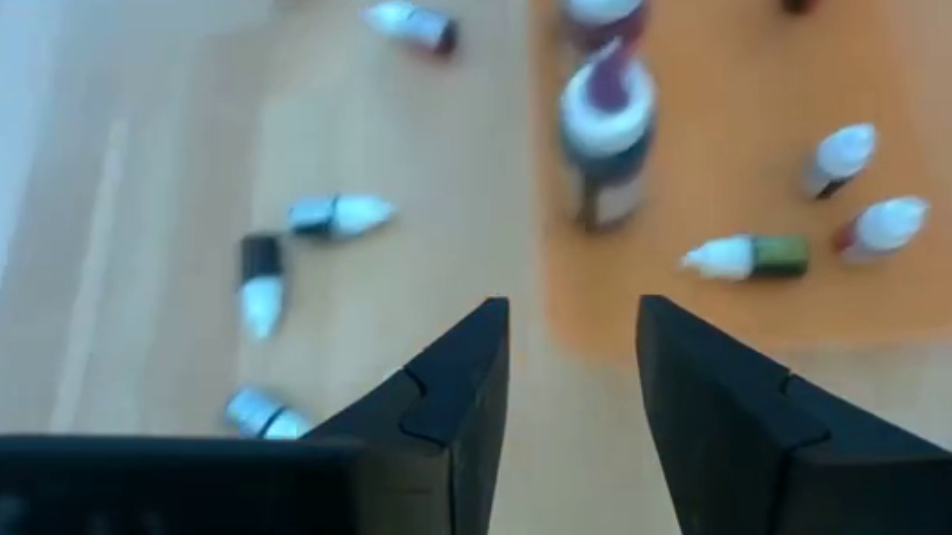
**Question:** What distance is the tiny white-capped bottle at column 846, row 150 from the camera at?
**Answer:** 0.230 m

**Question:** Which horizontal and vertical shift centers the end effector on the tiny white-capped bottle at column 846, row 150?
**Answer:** right: 0.125 m; up: 0.003 m

